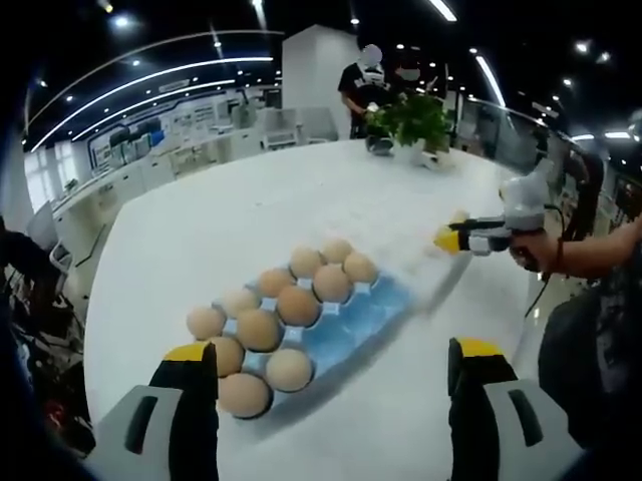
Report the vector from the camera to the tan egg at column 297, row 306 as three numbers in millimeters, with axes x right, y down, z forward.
[-32, 63, 207]

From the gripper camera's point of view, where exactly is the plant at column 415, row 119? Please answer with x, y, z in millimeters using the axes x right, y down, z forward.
[348, -499, 699]

